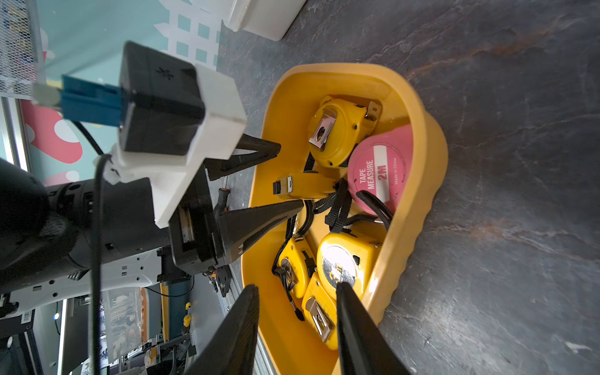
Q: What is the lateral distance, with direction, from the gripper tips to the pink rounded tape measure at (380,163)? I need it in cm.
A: Right: 6.2 cm.
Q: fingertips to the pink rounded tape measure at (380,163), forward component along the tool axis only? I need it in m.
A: 0.084 m.
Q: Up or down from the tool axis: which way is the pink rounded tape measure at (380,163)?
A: Up.
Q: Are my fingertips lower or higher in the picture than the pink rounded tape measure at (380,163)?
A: Lower.
